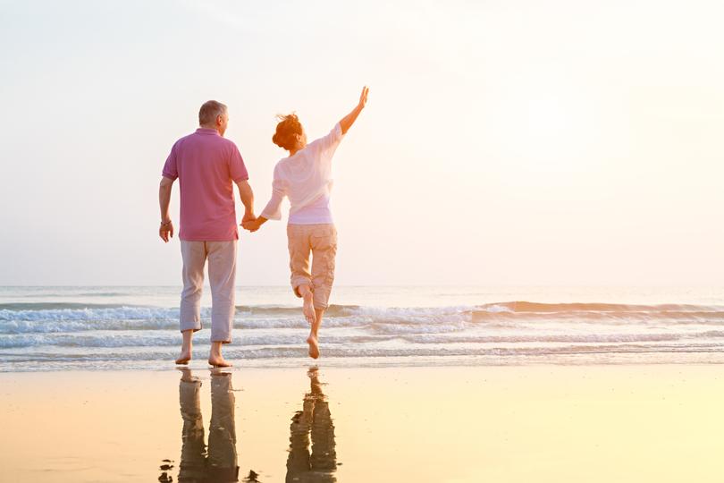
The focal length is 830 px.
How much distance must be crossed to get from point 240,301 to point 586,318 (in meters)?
15.4

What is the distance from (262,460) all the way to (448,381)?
2.90 metres

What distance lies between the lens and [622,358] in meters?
8.12

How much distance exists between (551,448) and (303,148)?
153 inches

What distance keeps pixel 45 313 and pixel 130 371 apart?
11.9 meters

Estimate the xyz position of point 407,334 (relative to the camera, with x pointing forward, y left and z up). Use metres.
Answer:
(12.89, -0.70, -1.45)

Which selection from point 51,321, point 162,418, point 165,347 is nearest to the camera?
point 162,418

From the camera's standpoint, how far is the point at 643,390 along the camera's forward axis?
17.8 feet

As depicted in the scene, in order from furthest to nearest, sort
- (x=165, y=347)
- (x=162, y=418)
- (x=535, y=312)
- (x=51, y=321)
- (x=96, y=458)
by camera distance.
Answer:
(x=535, y=312) → (x=51, y=321) → (x=165, y=347) → (x=162, y=418) → (x=96, y=458)

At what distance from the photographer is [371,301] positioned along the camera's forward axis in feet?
105

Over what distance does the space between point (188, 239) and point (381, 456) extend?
135 inches

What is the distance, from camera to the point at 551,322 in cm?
1662

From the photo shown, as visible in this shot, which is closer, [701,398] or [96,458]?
[96,458]

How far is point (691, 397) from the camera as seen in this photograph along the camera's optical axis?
5070 millimetres

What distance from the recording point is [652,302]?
30750 mm

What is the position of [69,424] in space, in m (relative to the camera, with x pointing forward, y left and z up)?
(4.08, 1.44, -0.90)

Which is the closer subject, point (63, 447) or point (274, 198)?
point (63, 447)

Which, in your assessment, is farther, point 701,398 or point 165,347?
point 165,347

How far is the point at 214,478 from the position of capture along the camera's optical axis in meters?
2.90

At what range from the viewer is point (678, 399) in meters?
4.98

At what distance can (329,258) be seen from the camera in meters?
6.77

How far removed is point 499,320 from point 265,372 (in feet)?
34.2

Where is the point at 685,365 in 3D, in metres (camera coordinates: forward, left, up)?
(7.32, -2.84, -1.09)
